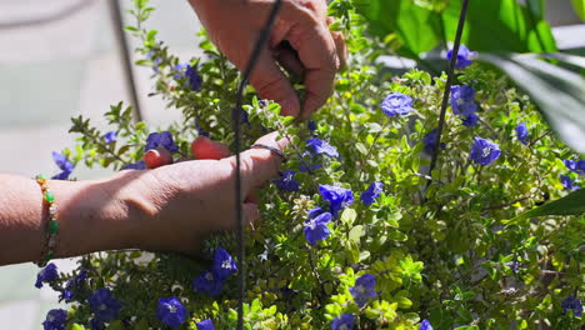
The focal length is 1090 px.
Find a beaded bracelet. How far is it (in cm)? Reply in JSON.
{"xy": [51, 221], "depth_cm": 73.8}
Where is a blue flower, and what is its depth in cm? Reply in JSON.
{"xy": [336, 198], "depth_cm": 72.8}
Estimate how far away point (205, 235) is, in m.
0.791
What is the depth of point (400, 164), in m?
0.781
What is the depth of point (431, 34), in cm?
101.0
